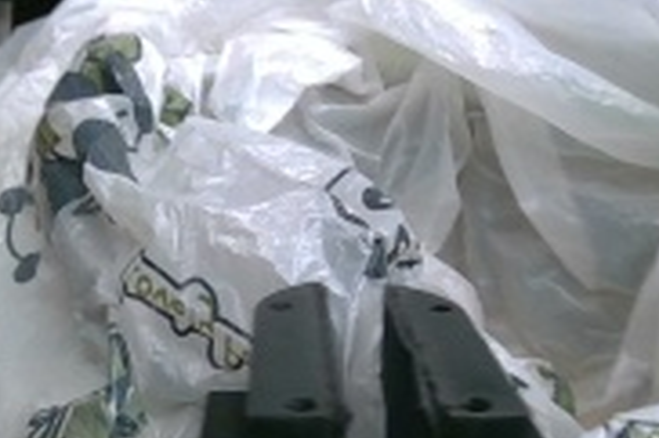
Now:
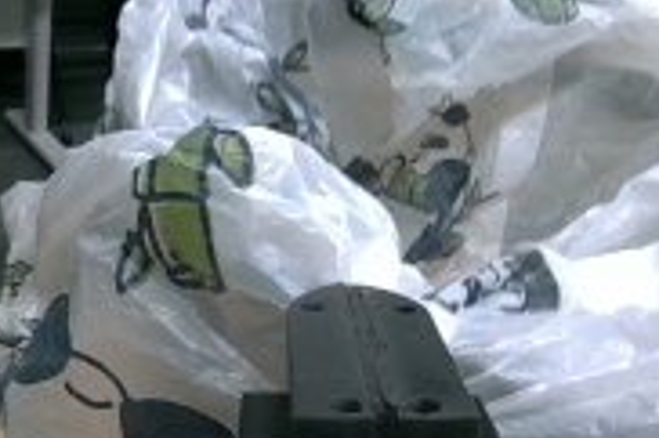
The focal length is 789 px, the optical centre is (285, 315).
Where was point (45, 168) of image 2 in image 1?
hidden
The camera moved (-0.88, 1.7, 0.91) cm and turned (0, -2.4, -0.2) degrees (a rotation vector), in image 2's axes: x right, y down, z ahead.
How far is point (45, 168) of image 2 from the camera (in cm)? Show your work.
In image 1: hidden, so can't triangulate
Depth ≈ 201.4 cm
